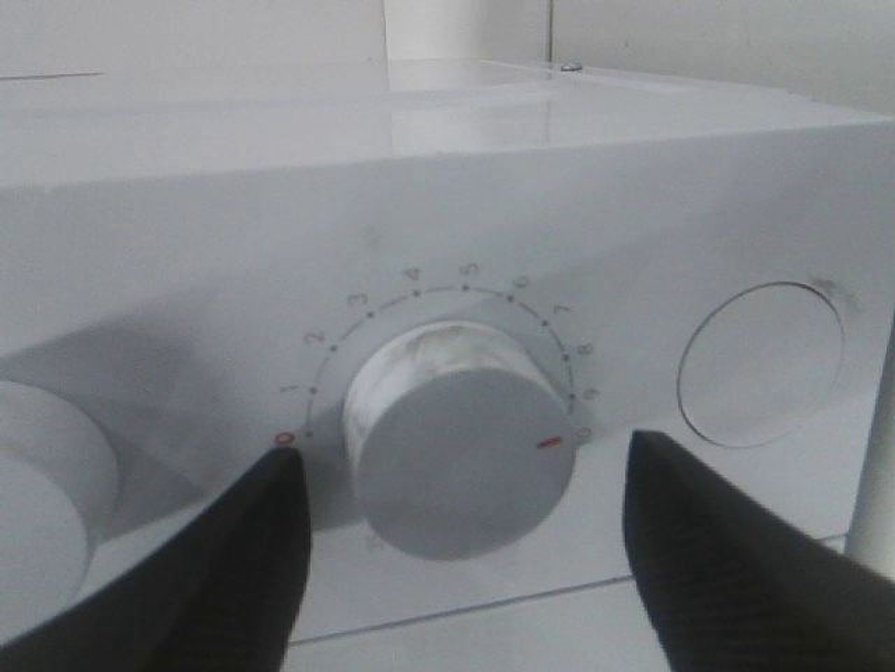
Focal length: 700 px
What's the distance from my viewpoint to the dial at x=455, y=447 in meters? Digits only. 0.110
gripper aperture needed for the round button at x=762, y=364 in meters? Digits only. 0.035
